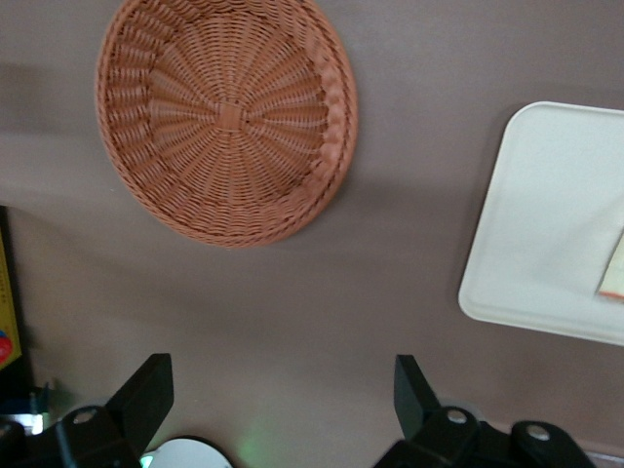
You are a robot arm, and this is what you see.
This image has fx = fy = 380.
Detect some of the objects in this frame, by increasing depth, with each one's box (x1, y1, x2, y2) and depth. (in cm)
- white plastic tray: [459, 102, 624, 345], 43.9 cm
- brown wicker basket: [97, 0, 357, 247], 44.3 cm

